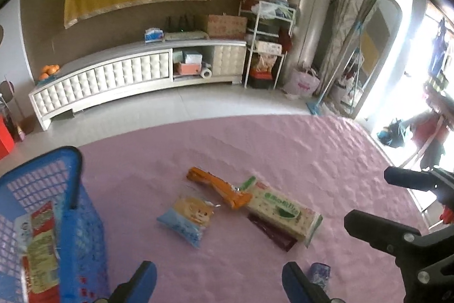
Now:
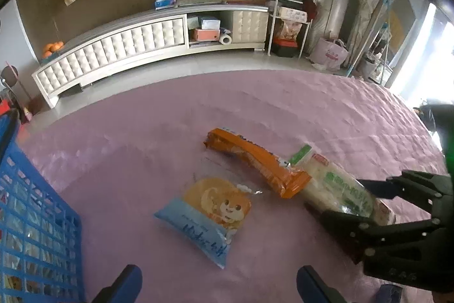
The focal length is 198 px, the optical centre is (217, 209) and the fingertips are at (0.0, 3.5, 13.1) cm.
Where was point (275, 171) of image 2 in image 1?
[228, 193]
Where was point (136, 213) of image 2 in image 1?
[143, 218]
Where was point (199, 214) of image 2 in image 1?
[183, 217]
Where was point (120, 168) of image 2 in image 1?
[130, 190]
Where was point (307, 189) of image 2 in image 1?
[250, 204]
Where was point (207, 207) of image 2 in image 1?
[188, 214]
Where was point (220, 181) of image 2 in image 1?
[195, 199]
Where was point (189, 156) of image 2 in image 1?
[176, 184]
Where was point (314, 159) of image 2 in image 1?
[257, 185]
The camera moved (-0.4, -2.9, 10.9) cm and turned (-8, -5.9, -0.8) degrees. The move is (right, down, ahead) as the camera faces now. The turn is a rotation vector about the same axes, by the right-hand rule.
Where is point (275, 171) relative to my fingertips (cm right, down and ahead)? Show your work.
In image 1: (228, 193)
Lens distortion: too large to triangulate
Estimated depth: about 16.2 cm
Right of the camera: about 4.9 cm
Down from the camera: about -3.3 cm
From the fingertips = (right, down, depth) - fingertips = (4.9, -3.3, 16.2) - (0.0, 3.5, 13.1) = (4.9, -6.8, 3.1) cm
Would the fingertips close on that exact spot? no
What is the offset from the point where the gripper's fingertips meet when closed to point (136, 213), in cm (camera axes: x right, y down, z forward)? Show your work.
In image 1: (143, 218)
Lens distortion: small
With the camera's turn undone = (143, 218) rotated by (8, 5.9, 0.8) degrees = (165, 190)
Shift in x = 165 - 136 = 29 px
Pixels from centre = 165 - 217 = -52 px
Depth = (focal length * move right - pixels from centre * move ahead) / shift = (198 * (-0.4) - (-52) * 10.9) / 29 = (-79.2 - (-566.8)) / 29 = 487.6 / 29 = 16.8 cm
Right of the camera: about -7.3 cm
Down from the camera: about 0.4 cm
From the fingertips = (right, down, depth) - fingertips = (-7.3, 0.4, 16.8) - (0.0, 3.5, 13.1) = (-7.3, -3.1, 3.7) cm
Would the fingertips close on that exact spot? no
